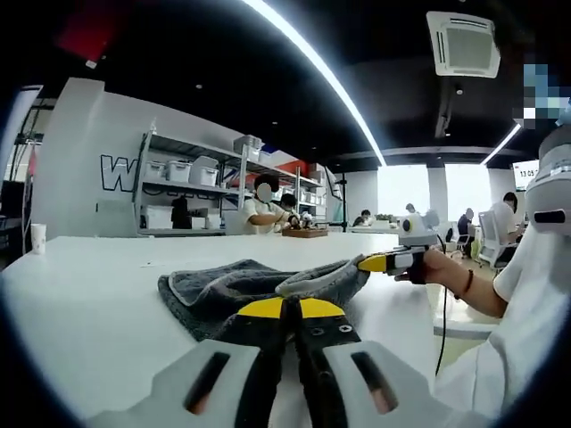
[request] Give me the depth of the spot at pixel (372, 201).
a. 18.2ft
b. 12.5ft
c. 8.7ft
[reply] a. 18.2ft
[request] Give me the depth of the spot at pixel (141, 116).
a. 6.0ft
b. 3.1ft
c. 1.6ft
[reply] a. 6.0ft
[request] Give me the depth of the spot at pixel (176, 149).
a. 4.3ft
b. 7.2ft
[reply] b. 7.2ft
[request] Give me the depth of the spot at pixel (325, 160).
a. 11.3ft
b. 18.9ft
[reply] b. 18.9ft
